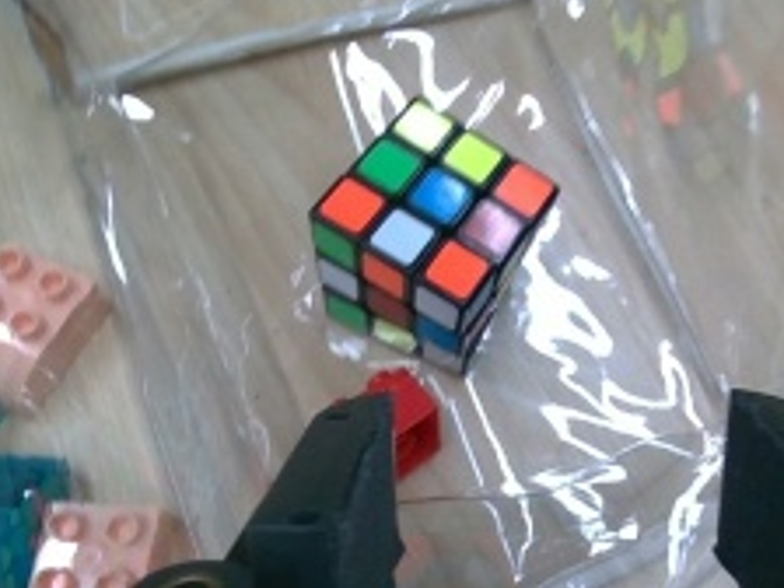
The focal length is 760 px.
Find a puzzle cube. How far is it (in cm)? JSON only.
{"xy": [428, 218], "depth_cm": 22.7}
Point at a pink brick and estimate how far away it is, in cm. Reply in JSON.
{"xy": [106, 544], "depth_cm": 22.0}
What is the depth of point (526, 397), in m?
0.28
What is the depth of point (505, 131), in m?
0.31
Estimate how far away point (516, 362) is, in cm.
27.9
